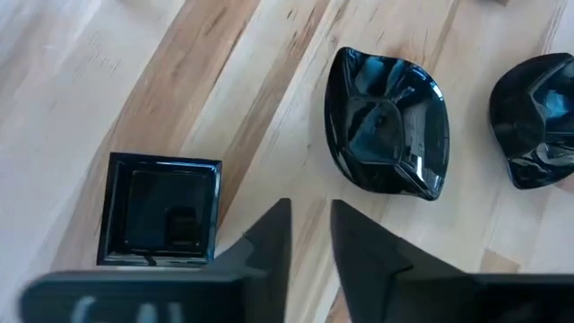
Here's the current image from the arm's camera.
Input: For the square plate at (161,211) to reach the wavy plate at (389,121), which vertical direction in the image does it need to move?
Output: up
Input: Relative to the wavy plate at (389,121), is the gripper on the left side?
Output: Yes
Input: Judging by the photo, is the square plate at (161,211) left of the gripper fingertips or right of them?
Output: left
